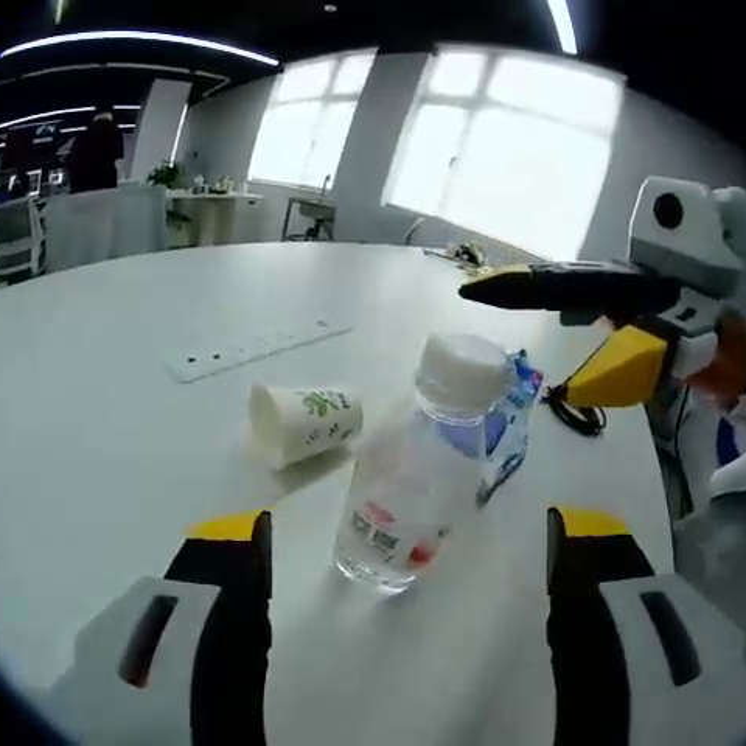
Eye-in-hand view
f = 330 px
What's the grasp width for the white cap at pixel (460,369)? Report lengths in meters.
Roughly 0.031 meters

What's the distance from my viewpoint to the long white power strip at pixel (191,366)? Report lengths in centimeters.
Roughly 32.3 centimeters

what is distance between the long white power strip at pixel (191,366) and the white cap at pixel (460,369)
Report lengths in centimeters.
Roughly 34.8 centimeters

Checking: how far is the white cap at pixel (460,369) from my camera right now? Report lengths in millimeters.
Roughly 107 millimeters

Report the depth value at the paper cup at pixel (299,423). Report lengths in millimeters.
Roughly 231 millimeters

